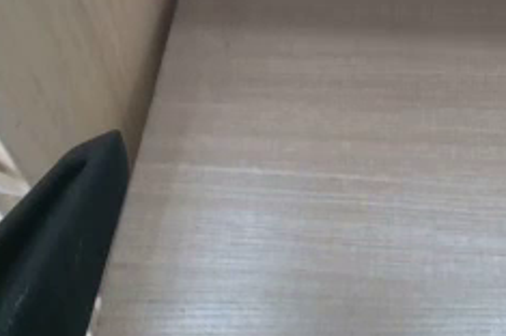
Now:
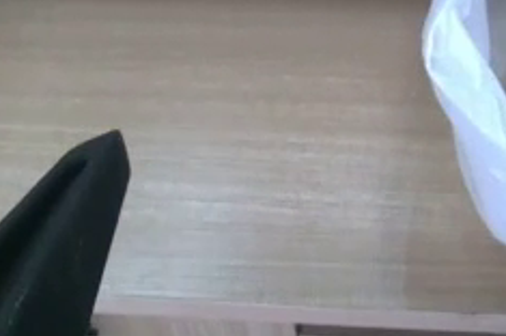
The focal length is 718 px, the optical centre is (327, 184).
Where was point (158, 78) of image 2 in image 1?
[422, 122]
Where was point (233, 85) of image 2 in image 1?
[501, 130]
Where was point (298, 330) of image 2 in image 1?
out of view
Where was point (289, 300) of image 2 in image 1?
out of view
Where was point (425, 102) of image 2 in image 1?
out of view
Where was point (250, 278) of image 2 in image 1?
out of view
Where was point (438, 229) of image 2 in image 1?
out of view
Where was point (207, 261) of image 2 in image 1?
out of view
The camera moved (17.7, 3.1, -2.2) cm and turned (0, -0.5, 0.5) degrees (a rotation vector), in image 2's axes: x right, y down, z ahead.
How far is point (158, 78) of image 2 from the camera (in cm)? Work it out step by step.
Same point in image 1: (422, 122)
Lens distortion: small
With the camera's turn undone = (422, 122) rotated by (0, 0.5, -0.5) degrees = (428, 121)
Shift in x = 428 − 158 = 270 px
Pixels from centre = 428 − 327 = 101 px
Depth = (focal length × move right − pixels from centre × move ahead) / shift = (718 × 17.7 − 101 × (-2.2)) / 270 = (12708.6 − (-222.2)) / 270 = 12930.8 / 270 = 47.9 cm
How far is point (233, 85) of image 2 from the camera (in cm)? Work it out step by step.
Same point in image 1: (501, 130)
Lens distortion: small
With the camera's turn undone = (501, 130) rotated by (0, 0.5, -0.5) degrees = (507, 128)
Shift in x = 507 − 233 = 274 px
Pixels from centre = 507 − 327 = 180 px
Depth = (focal length × move right − pixels from centre × move ahead) / shift = (718 × 17.7 − 180 × (-2.2)) / 274 = (12708.6 − (-396)) / 274 = 13104.6 / 274 = 47.8 cm
